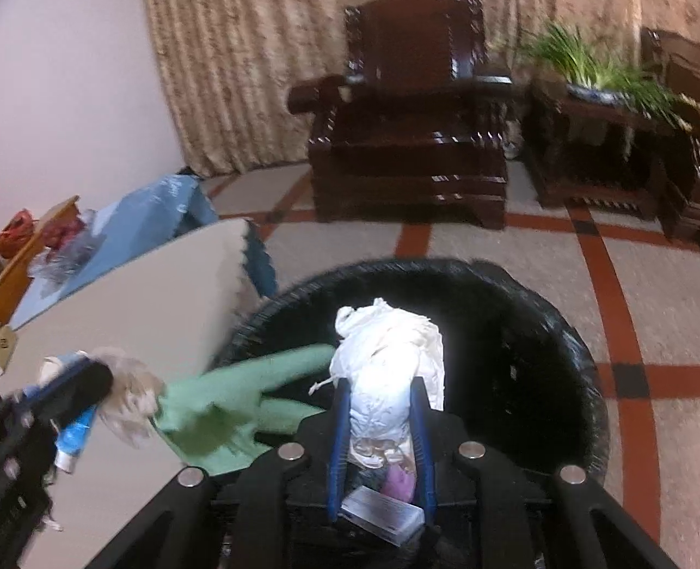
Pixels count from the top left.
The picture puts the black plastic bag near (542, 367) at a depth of 0.8 feet.
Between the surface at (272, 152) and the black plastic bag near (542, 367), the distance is 7.8 feet.
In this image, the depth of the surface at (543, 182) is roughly 4.1 feet.
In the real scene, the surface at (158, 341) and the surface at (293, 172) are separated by 6.2 feet, point to point.
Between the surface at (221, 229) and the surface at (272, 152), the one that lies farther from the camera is the surface at (272, 152).
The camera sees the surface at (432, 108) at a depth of 4.9 feet.
